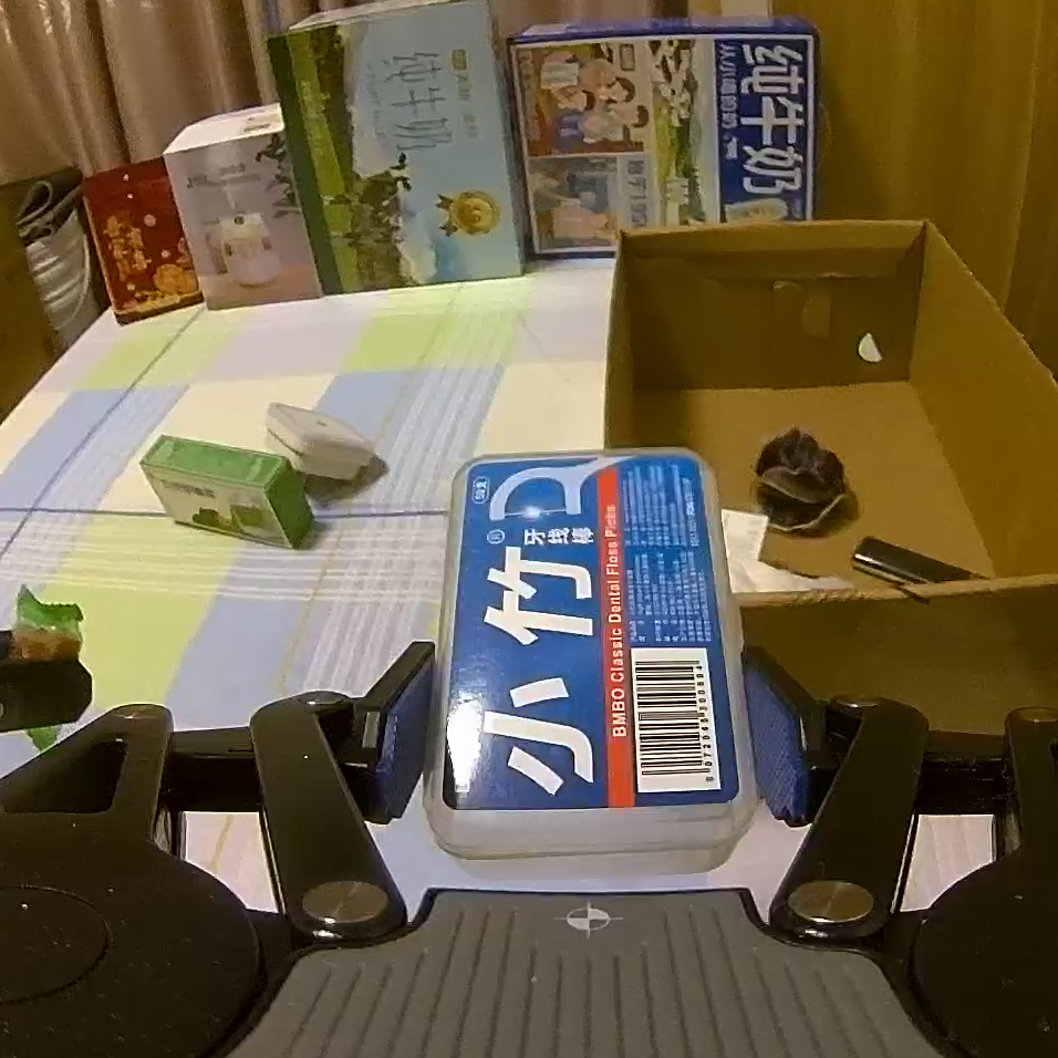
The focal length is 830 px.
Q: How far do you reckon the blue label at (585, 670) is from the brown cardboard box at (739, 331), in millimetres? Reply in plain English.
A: Straight-line distance, the blue label at (585, 670) to the brown cardboard box at (739, 331): 466 millimetres.
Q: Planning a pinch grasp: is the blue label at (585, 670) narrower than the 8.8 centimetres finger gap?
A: Yes
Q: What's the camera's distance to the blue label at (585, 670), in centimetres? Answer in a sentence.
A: The estimated depth of the blue label at (585, 670) from the camera is 12.6 centimetres.
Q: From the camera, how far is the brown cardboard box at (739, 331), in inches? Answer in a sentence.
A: The brown cardboard box at (739, 331) appears at a camera distance of 22.1 inches.
